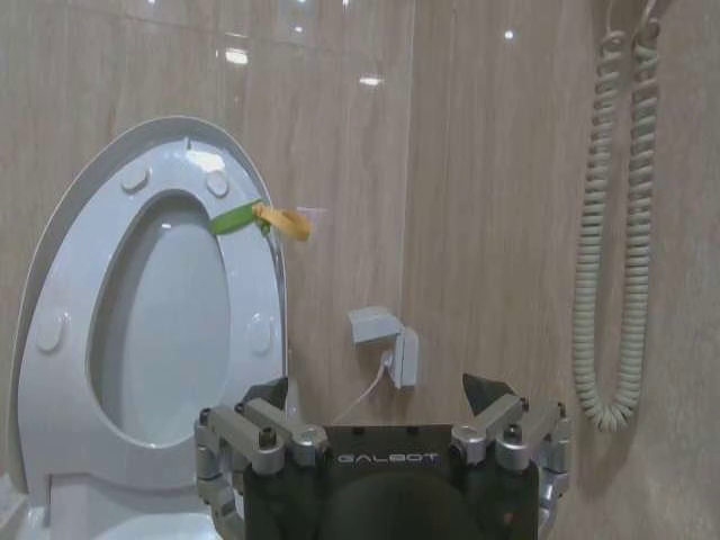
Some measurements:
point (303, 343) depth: 93.4 centimeters
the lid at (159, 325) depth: 60.9 centimeters
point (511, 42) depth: 52.4 centimeters
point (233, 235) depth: 60.3 centimeters
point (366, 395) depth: 95.4 centimeters
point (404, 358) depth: 85.7 centimeters
